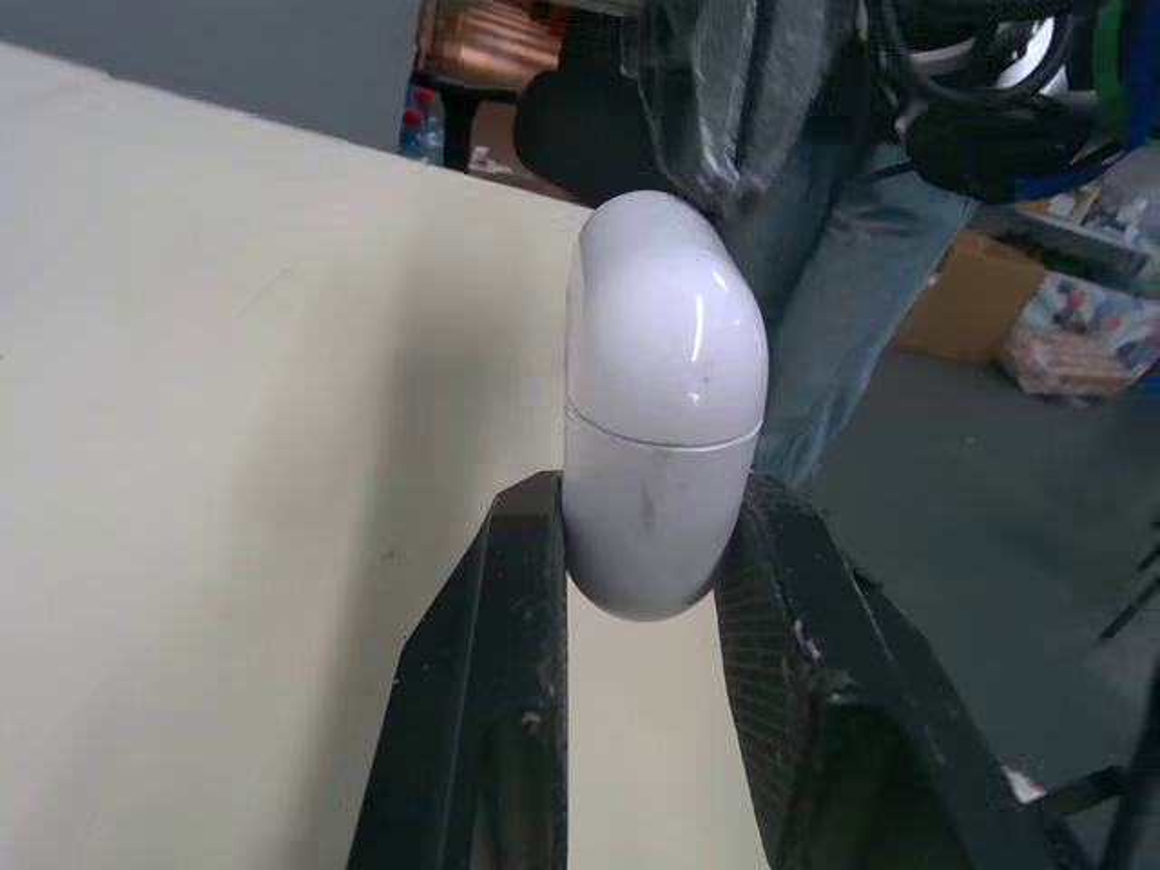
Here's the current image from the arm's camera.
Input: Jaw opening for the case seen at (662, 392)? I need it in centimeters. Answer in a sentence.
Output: To grasp the case seen at (662, 392), the gripper must open about 2.0 cm.
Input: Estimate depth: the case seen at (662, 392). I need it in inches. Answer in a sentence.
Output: Relative to the camera, the case seen at (662, 392) sits at a depth of 2.6 in.
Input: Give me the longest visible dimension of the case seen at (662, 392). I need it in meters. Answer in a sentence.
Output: The real-world length of the case seen at (662, 392) comes to approximately 0.047 m.
